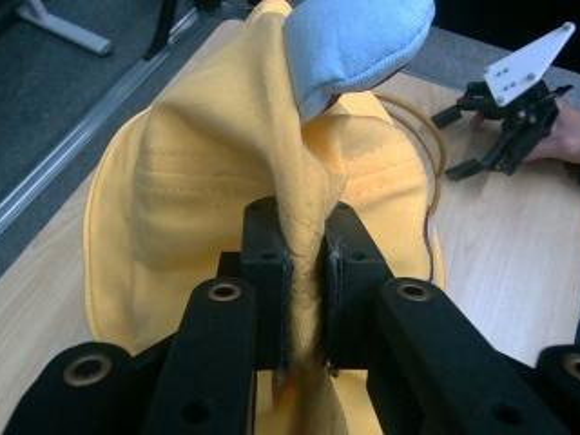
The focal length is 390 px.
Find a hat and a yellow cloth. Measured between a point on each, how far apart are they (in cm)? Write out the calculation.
Hat: at (354, 40), depth ~ 8.2 cm
Yellow cloth: at (218, 149), depth ~ 12.1 cm
Difference in the image plane ~ 3.6 cm
Depth difference = 12.1 - 8.2 = 3.9 cm
Straight-line distance = sqrt(difference in the image plane**2 + depth difference**2) = sqrt(3.6**2 + 3.9**2) = 5.3 cm
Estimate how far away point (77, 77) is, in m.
1.452
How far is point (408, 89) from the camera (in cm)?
57.3
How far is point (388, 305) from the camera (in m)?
0.071
